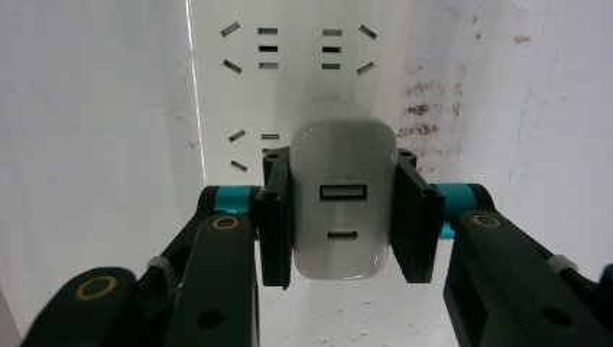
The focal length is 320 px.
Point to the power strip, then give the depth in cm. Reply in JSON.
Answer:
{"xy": [299, 80], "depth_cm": 12.9}

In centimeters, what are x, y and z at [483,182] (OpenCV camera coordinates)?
(10.4, 0.6, 18.4)

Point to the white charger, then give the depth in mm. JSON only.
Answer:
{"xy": [344, 206], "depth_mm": 97}

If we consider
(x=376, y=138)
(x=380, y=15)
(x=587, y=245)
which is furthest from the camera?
(x=587, y=245)

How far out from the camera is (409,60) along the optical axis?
0.513 ft

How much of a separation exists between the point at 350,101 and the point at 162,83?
9.2 cm

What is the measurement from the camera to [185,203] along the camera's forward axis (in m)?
0.176

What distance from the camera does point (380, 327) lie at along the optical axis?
219 mm

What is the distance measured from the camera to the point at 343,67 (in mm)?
128

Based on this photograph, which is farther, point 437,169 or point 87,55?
point 437,169

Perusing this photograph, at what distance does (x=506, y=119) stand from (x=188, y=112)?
170 millimetres

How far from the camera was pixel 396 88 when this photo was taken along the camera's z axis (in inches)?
5.24

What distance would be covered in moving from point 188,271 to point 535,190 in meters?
0.206

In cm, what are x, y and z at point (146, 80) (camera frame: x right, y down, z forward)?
(-7.7, -4.5, 15.2)

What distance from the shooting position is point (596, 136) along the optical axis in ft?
0.586

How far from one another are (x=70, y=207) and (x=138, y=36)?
3.98 inches

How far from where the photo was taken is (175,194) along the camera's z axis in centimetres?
17.3

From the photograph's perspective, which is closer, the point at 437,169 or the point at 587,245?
the point at 437,169

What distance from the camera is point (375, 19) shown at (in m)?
0.123
